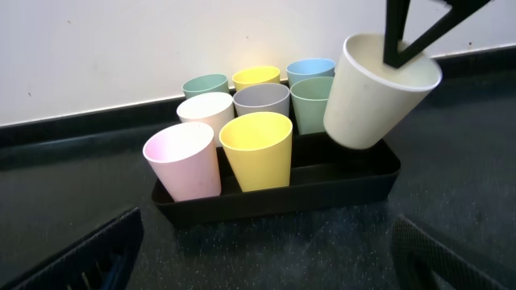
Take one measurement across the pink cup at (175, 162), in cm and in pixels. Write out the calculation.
Physical span ≈ 6.8 cm
Edges: (151, 166), (216, 157)
Apparent span = √((216 - 151)² + (166 - 157)²) = 66 px
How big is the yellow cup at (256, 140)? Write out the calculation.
Physical span ≈ 9.1 cm
Edges: (253, 112), (263, 188)
Apparent span = √((263 - 253)² + (188 - 112)²) = 77 px
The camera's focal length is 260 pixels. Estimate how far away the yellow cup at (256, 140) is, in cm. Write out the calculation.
Depth = focal length · physical span / apparent span = 260 · 9.1 / 77 = 30.7 cm
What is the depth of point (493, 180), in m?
0.273
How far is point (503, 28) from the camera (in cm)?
44.1
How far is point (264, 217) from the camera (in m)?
0.289
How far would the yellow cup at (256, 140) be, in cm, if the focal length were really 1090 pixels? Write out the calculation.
Depth = focal length · physical span / apparent span = 1090 · 9.1 / 77 = 128.8 cm
